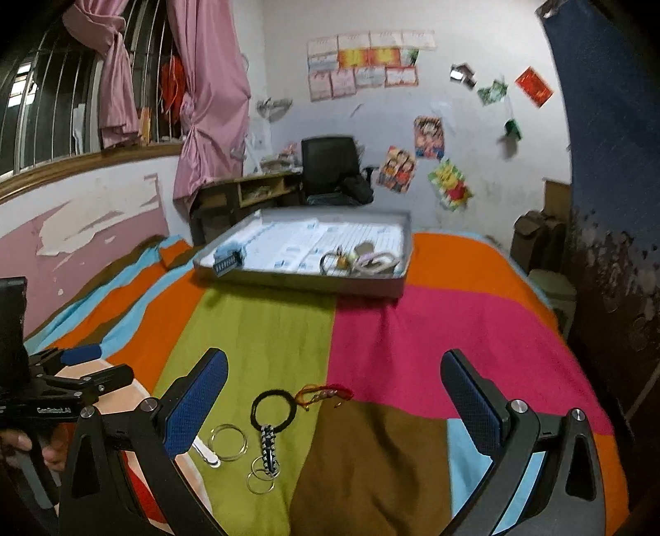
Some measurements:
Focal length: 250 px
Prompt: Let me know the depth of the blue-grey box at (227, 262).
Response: 13.6 in

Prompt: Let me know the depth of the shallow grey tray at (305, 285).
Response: 13.0 in

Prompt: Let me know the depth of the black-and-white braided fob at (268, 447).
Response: 8.3 in

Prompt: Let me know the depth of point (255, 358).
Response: 12.0 in

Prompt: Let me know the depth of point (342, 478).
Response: 6.9 in

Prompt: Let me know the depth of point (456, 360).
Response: 3.7 in

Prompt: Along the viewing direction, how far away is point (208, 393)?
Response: 3.4 in

